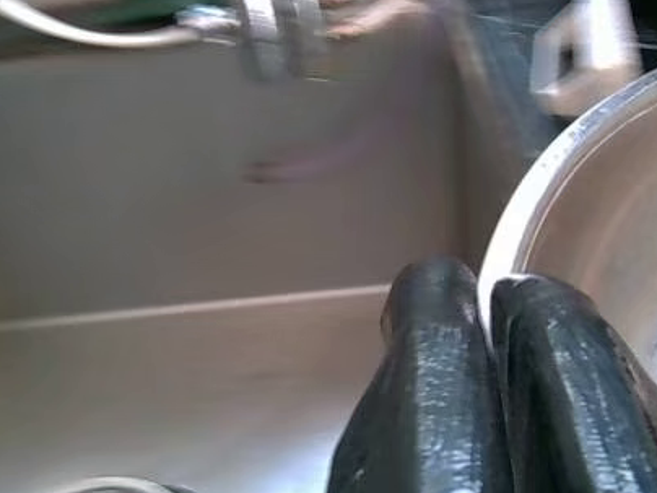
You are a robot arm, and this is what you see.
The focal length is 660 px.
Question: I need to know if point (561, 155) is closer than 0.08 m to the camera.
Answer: nope

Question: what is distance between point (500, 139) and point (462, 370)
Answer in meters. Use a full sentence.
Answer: In the real scene, point (500, 139) and point (462, 370) are separated by 0.231 m, point to point.

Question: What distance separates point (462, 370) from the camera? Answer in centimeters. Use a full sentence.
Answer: The distance from the camera to point (462, 370) is 6.7 cm.

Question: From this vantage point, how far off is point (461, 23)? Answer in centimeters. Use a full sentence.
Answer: Measured from the camera, point (461, 23) is 37.9 cm away.

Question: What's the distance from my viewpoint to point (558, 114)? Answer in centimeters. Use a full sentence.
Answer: Point (558, 114) sits 25.7 cm from the camera.

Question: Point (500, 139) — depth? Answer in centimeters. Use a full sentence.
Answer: Looking through the camera, point (500, 139) is about 28.1 cm away.

